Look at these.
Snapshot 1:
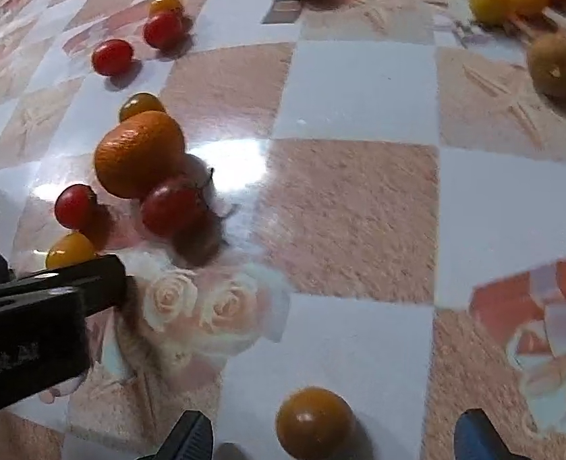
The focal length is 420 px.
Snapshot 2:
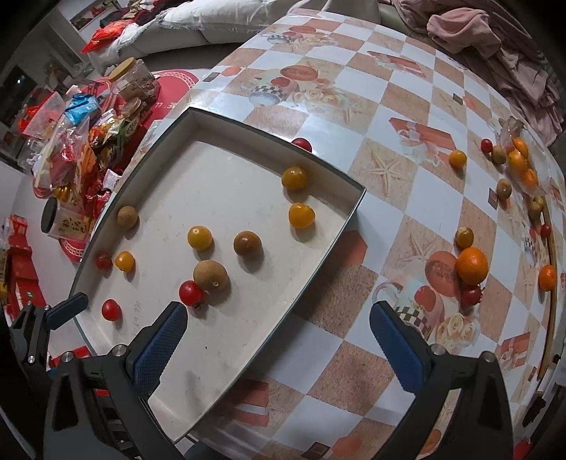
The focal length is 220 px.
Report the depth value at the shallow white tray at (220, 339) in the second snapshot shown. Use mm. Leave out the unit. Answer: 171
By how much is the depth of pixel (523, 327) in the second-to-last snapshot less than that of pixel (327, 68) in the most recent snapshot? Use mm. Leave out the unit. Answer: 114
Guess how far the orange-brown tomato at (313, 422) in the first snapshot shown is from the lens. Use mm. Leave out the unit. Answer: 101
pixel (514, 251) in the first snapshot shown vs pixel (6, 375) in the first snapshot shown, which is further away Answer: pixel (514, 251) in the first snapshot shown
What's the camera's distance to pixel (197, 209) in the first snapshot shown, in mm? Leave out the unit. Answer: 146
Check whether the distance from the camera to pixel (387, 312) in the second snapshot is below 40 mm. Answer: no
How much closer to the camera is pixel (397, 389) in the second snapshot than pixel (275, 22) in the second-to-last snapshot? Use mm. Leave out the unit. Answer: 58
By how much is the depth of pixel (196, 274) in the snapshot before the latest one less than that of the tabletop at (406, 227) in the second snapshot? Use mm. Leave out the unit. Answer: 29
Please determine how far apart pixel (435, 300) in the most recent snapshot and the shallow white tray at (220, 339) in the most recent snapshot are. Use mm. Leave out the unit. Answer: 201
